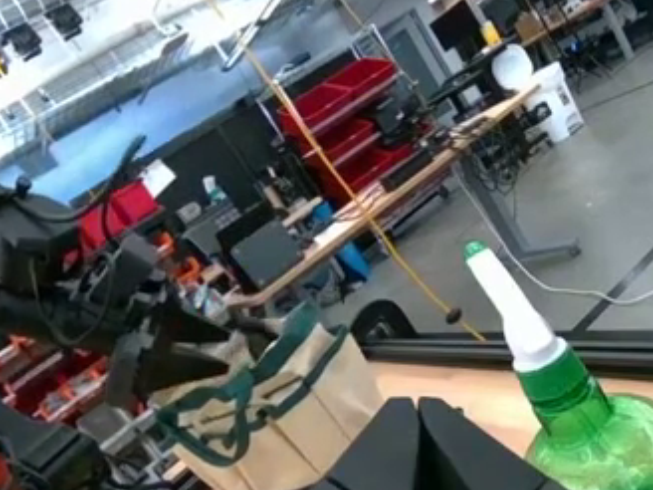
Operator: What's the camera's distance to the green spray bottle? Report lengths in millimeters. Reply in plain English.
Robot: About 307 millimeters from the camera.
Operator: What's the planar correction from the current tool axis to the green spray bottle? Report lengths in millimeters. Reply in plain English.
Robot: Roughly 115 millimeters to the right and 112 millimeters down.
